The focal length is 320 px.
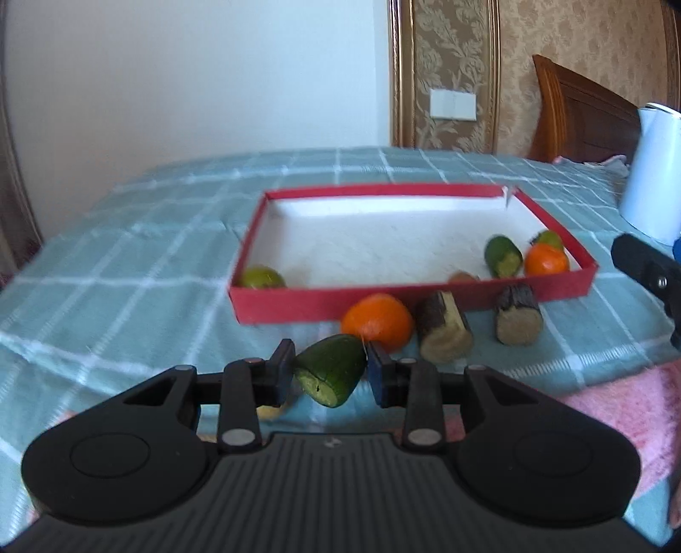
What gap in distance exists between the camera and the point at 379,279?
26.3 centimetres

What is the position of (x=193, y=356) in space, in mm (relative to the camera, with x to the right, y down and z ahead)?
(-95, 60, 198)

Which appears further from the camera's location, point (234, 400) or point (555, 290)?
point (555, 290)

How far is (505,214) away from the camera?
0.36 meters

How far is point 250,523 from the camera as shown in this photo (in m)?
0.04

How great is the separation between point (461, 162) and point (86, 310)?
65.4 centimetres

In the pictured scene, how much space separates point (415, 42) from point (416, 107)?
202mm

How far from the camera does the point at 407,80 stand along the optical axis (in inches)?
29.58

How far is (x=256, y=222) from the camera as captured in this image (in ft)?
1.00

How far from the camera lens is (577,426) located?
5.1 cm

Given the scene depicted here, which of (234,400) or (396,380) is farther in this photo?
(396,380)

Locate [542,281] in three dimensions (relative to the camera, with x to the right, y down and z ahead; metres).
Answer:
(0.164, 0.010, 0.208)

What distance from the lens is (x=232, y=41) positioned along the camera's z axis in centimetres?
66.6

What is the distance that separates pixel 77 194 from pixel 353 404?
3.437 ft

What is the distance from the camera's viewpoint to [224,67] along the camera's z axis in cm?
70.3

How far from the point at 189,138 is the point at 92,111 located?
1.106ft

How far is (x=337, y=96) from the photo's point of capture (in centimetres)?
82.4

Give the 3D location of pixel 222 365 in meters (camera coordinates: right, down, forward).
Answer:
(-0.071, 0.063, 0.192)

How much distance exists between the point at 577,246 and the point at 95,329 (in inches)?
17.89

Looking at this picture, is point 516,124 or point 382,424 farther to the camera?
point 516,124

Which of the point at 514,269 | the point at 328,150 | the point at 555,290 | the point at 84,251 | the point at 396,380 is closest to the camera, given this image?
the point at 396,380

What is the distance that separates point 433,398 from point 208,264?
0.871 ft

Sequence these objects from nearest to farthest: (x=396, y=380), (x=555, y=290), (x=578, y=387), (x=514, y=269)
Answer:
1. (x=396, y=380)
2. (x=578, y=387)
3. (x=555, y=290)
4. (x=514, y=269)
